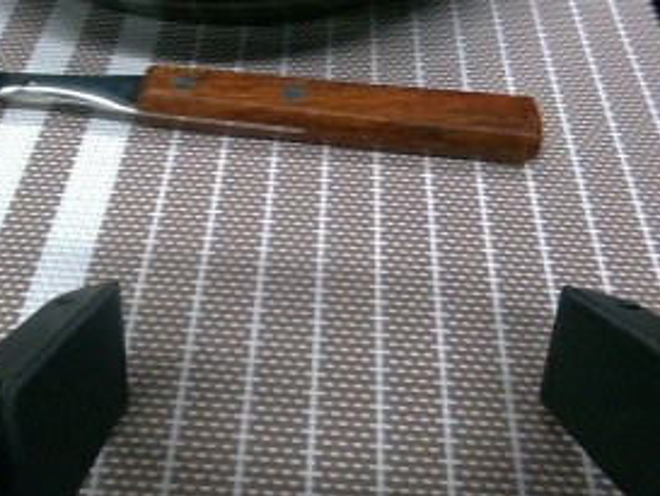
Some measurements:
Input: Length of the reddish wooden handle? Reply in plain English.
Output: Roughly 0.097 m at its longest.
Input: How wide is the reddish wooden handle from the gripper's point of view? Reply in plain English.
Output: Somewhere near 0.015 m.
